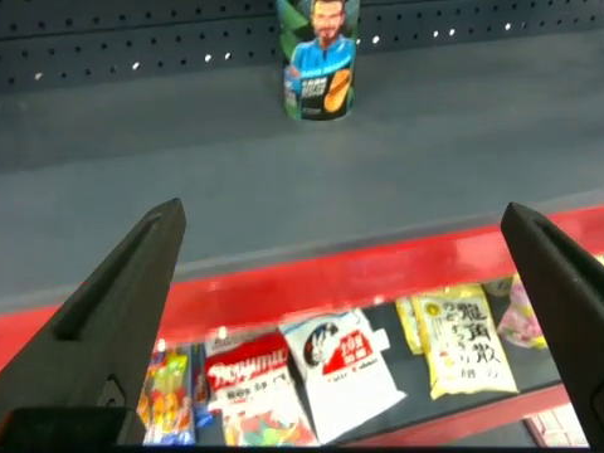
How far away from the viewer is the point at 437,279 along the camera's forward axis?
0.28m

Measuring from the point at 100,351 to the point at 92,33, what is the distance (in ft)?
1.48

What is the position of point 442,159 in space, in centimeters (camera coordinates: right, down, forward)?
(11.5, -5.5, 33.7)

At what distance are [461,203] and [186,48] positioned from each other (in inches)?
13.34

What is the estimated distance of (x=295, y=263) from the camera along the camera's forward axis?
258 mm

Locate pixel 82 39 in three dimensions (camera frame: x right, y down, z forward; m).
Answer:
(-0.224, -0.191, 0.432)

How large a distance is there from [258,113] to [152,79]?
0.487 ft

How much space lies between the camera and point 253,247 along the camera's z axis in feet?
0.88

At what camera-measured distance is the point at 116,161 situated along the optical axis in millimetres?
351

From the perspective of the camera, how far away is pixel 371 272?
271 millimetres

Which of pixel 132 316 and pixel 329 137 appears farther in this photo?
pixel 329 137

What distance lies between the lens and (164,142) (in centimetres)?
37.0

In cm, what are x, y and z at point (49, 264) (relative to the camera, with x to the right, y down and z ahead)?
(-15.9, 2.4, 26.6)

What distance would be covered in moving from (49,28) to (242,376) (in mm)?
480

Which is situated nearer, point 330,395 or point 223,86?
point 223,86

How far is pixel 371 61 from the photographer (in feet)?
1.60

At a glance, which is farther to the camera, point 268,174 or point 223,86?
point 223,86

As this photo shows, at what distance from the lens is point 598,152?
0.34m

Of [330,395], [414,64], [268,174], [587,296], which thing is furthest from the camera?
[330,395]

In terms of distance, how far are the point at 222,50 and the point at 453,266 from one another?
34.6cm

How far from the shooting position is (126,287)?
0.10 m

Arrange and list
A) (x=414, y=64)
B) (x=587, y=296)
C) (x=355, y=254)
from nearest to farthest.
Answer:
(x=587, y=296)
(x=355, y=254)
(x=414, y=64)

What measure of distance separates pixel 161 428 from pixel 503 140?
21.56 inches
